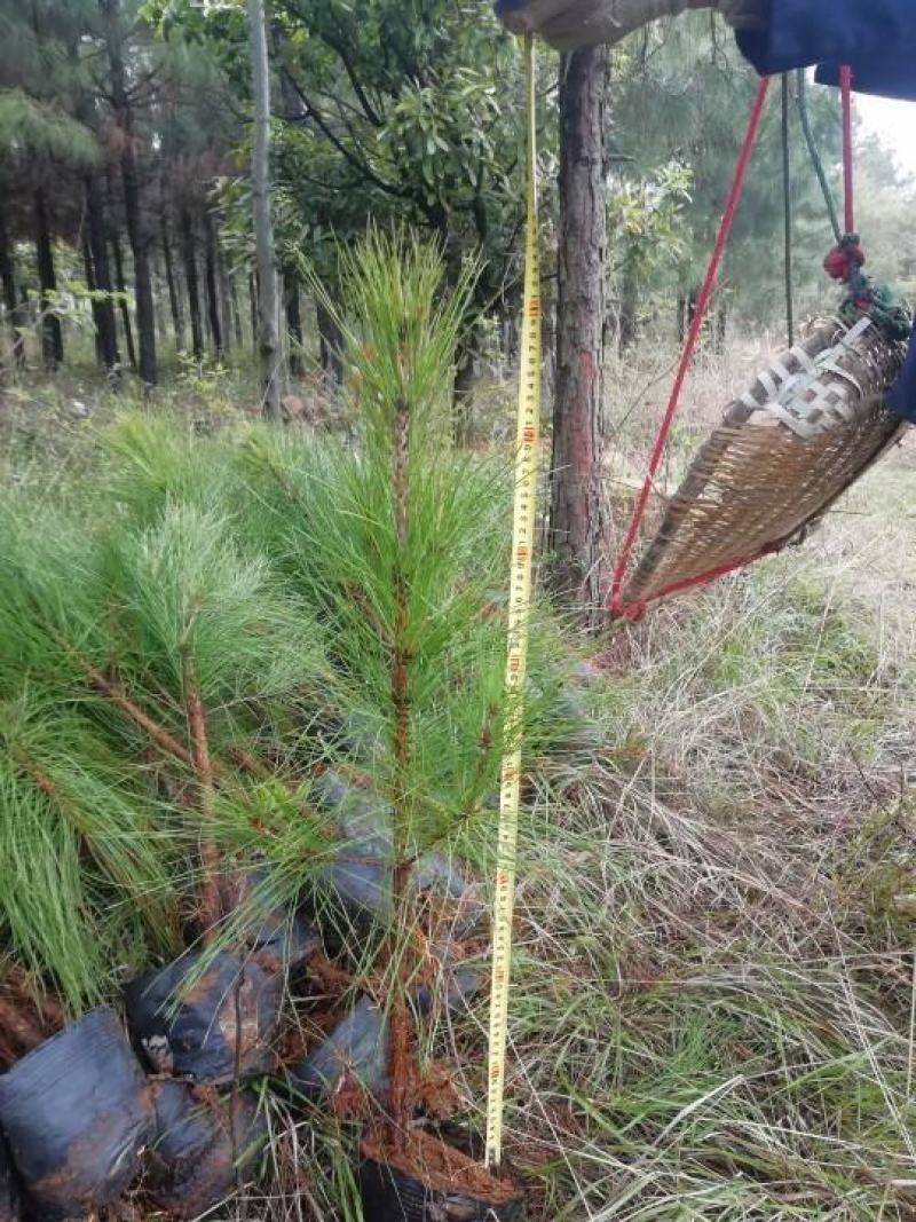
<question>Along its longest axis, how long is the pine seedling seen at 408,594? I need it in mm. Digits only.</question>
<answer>718</answer>
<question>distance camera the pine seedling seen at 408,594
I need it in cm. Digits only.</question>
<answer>79.8</answer>
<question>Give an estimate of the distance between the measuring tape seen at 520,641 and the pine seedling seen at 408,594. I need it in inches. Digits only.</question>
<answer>6.2</answer>
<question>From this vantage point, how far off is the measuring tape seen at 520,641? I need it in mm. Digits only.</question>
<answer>920</answer>
